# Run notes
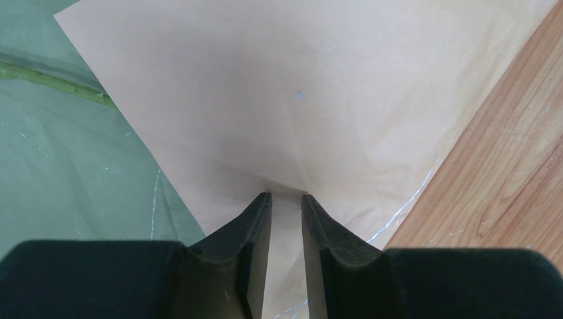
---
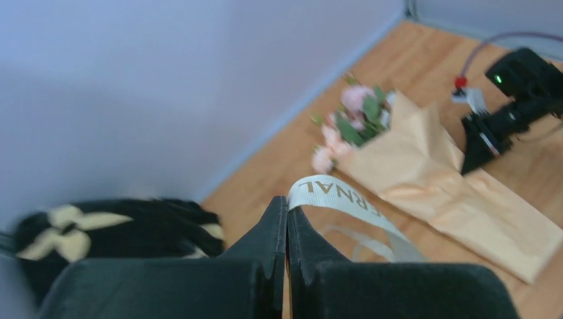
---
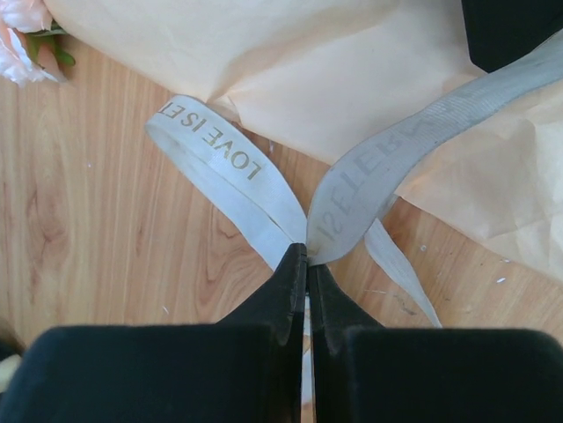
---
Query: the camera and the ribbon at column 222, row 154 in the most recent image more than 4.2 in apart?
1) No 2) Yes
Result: 2) Yes
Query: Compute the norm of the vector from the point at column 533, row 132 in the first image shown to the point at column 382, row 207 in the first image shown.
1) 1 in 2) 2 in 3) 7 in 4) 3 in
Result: 4) 3 in
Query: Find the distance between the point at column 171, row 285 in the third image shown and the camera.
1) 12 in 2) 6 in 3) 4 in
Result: 1) 12 in
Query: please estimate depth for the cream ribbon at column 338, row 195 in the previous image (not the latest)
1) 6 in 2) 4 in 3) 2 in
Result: 1) 6 in
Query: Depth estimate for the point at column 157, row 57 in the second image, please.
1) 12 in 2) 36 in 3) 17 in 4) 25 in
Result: 4) 25 in
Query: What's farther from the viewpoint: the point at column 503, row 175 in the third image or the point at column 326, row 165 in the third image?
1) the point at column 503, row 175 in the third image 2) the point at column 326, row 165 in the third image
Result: 2) the point at column 326, row 165 in the third image
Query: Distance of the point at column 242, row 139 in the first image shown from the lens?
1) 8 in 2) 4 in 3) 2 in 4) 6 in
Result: 4) 6 in
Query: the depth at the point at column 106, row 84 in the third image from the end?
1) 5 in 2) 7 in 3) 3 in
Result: 1) 5 in
